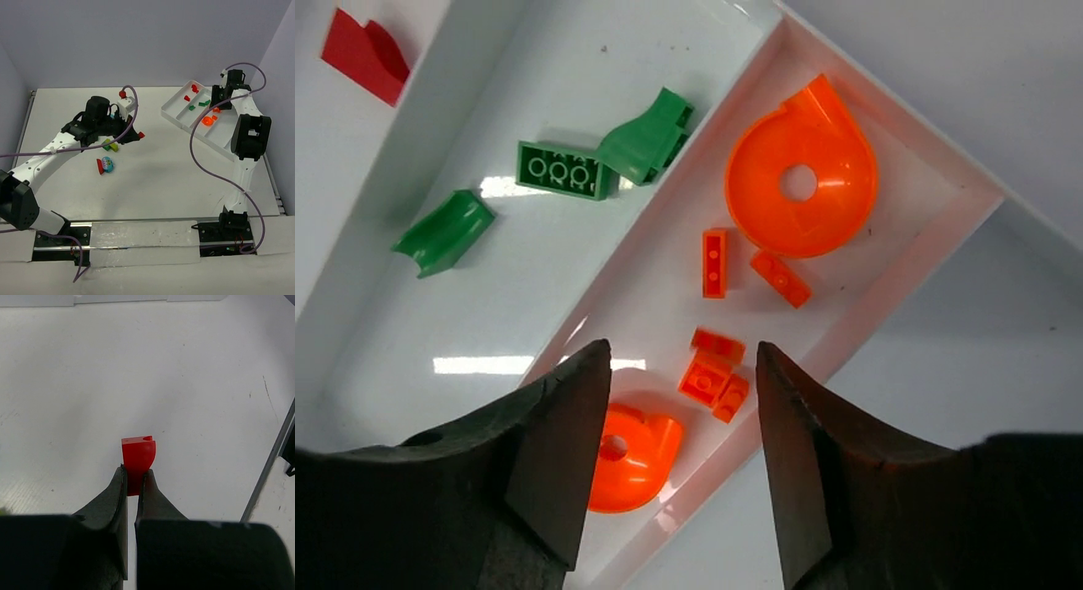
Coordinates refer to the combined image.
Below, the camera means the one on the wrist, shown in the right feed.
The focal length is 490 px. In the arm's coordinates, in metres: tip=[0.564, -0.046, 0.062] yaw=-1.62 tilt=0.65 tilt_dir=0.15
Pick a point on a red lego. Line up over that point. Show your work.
Red lego: at (367, 55)
Where the gripper would land: (702, 315)
Gap right in the image ≈ -0.118 m
Gap up in the image ≈ 0.095 m
Image right, in the arm's axes = (cos(yaw), sin(yaw)) = (cos(-1.62), sin(-1.62)) = (-0.049, -0.999)
Image up, in the arm's axes = (-sin(yaw), cos(yaw)) = (0.999, -0.049)
Move = gap right * image right + gap up * image up = -0.118 * (-0.049, -0.999) + 0.095 * (0.999, -0.049) = (0.101, 0.113) m
Target = tip + move = (0.564, -0.046) + (0.101, 0.113) = (0.665, 0.067) m
Distance to move = sqrt(0.101^2 + 0.113^2) = 0.152 m
Already lined up (within 0.02 m)? 0.152 >= 0.02, so no
